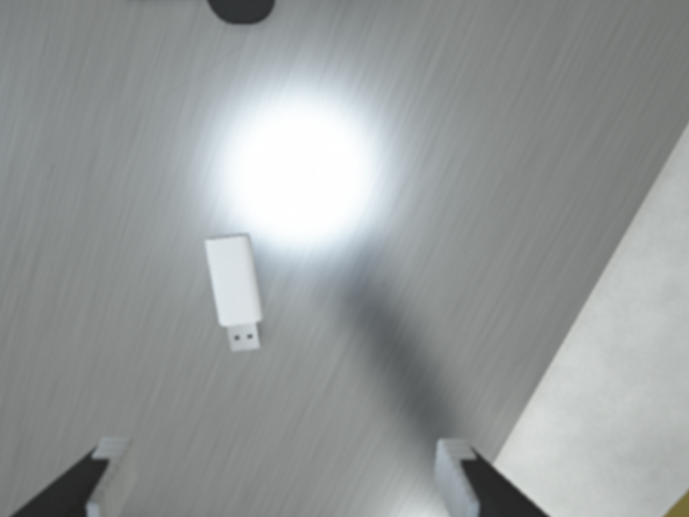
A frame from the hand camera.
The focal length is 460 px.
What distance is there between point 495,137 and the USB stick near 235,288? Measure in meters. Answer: Approx. 0.115 m
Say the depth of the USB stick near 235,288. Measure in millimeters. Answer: Approx. 179 mm
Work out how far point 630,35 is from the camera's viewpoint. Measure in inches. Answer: Approx. 6.9 in
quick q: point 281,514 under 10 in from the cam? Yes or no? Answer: Yes
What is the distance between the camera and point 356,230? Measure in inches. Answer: Approx. 7.3 in
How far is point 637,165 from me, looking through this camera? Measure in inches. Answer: Approx. 7.4 in
